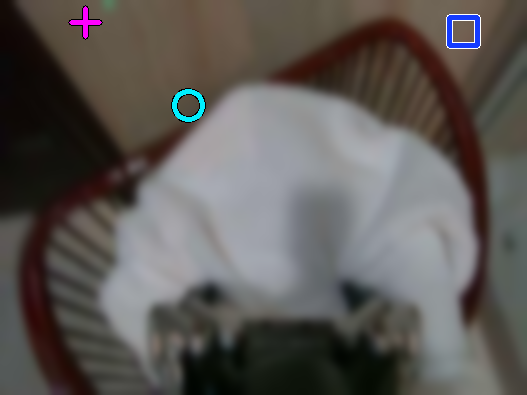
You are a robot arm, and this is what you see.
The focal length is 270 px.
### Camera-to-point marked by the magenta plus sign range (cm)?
26.2 centimetres

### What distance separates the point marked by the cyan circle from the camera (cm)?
34.3 centimetres

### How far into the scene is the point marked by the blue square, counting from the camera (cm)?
32.5 centimetres

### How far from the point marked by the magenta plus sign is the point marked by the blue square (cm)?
43.1 centimetres

